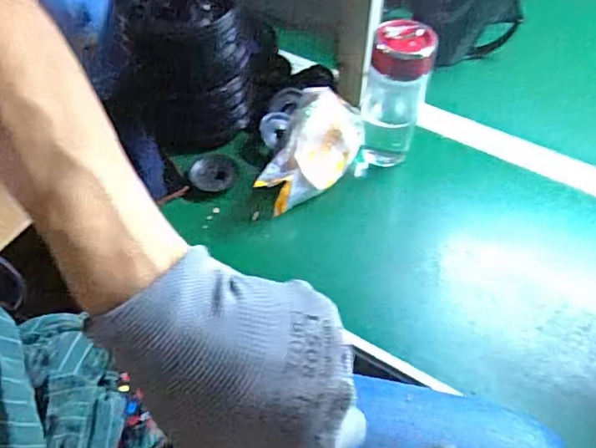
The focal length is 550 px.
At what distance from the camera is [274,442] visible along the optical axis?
23.9 centimetres

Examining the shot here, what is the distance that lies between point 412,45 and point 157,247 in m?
0.444

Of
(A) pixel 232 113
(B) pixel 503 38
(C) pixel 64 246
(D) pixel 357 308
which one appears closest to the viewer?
(C) pixel 64 246

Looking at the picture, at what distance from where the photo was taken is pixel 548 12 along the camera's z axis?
883 millimetres

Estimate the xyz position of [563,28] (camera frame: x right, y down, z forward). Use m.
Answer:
(0.431, -0.317, 0.890)

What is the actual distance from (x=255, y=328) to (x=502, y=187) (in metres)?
0.543

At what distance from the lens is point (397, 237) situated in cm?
64.9

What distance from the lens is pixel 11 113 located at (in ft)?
0.771

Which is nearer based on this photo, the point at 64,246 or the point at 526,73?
the point at 64,246

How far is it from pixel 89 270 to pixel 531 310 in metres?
0.496

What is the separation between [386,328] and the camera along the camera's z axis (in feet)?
1.858

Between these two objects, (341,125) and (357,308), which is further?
(341,125)

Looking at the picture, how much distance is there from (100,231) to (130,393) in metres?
0.212

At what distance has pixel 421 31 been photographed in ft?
1.937

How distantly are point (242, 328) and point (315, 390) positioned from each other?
4.1 cm

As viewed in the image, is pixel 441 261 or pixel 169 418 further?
pixel 441 261

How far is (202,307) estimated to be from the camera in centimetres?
23.4

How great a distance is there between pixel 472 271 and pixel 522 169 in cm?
19.9

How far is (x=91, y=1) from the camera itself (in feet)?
2.148

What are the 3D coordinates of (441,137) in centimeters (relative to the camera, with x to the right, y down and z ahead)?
(19.7, -11.8, 74.9)

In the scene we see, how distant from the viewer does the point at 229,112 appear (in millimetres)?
692

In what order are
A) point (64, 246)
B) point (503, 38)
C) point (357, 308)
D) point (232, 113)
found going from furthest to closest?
point (503, 38), point (232, 113), point (357, 308), point (64, 246)

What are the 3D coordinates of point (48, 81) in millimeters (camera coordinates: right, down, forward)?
(-114, -65, 251)
